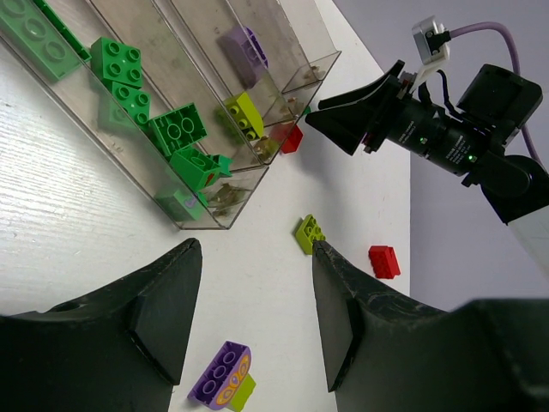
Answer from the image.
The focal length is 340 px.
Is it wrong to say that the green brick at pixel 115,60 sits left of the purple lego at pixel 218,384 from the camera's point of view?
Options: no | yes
no

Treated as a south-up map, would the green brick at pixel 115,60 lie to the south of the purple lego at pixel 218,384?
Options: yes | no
yes

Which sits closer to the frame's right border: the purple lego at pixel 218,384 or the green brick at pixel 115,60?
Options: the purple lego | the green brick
the purple lego

